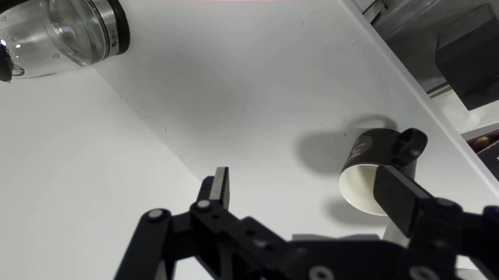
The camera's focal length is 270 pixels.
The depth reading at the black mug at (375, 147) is 351 mm.
